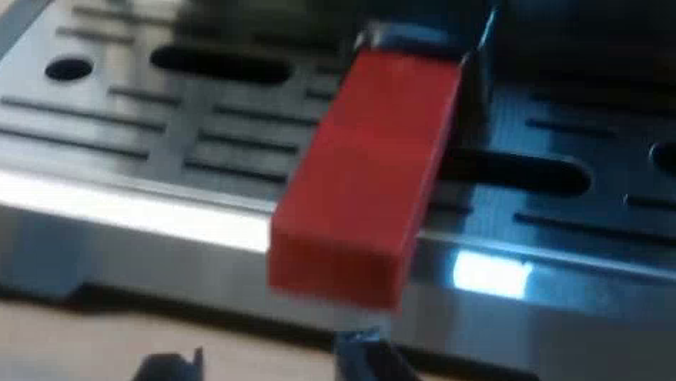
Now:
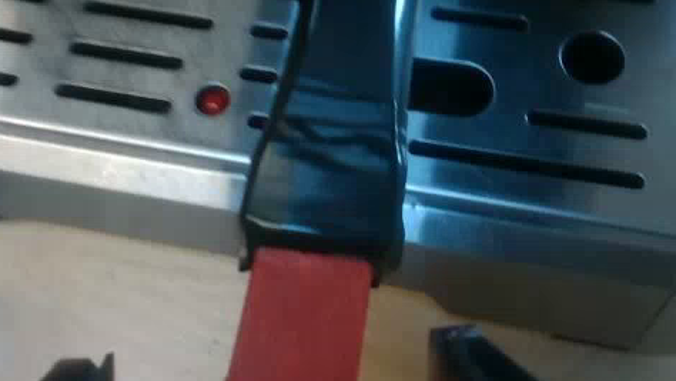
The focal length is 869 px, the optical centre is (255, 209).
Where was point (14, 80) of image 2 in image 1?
[148, 156]
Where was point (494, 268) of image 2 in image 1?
[608, 332]
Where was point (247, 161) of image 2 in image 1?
hidden
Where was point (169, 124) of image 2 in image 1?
[284, 192]
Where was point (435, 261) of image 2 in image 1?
[546, 325]
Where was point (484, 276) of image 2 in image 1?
[597, 344]
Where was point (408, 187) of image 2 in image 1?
[516, 248]
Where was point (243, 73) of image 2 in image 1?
hidden
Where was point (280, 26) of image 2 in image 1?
hidden
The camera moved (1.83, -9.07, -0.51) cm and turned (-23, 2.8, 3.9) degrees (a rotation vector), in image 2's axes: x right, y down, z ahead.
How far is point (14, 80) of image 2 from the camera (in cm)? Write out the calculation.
In image 1: (148, 156)
Lens distortion: small
With the camera's turn undone = (148, 156) rotated by (23, -2.8, -3.9) degrees = (73, -215)
Parallax in y = -215 - 80 = -295 px
Pixels from centre = -215 - 209 = -424 px
Depth = (focal length * move down - pixels from centre * move ahead) / parallax = (869 * (-9.07) - (-424) * (-0.51)) / (-295) = (-7881.83 - 216.24) / (-295) = -8098.07 / (-295) = 27.5 cm
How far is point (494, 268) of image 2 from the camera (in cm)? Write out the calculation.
In image 1: (608, 332)
Lens distortion: small
With the camera's turn undone = (608, 332) rotated by (23, -2.8, -3.9) degrees = (564, -45)
Parallax in y = -45 - 268 = -313 px
Pixels from centre = -45 - 209 = -254 px
Depth = (focal length * move down - pixels from centre * move ahead) / parallax = (869 * (-9.07) - (-254) * (-0.51)) / (-313) = (-7881.83 - 129.54) / (-313) = -8011.37 / (-313) = 25.6 cm
